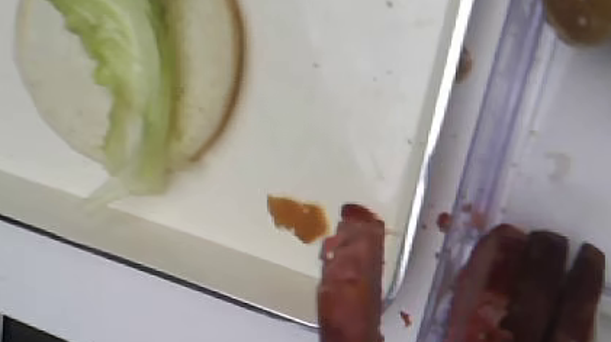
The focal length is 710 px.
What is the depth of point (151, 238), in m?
0.281
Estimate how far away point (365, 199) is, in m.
0.258
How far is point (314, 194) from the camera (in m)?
0.264
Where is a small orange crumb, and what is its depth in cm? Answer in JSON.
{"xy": [298, 218], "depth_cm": 26.8}
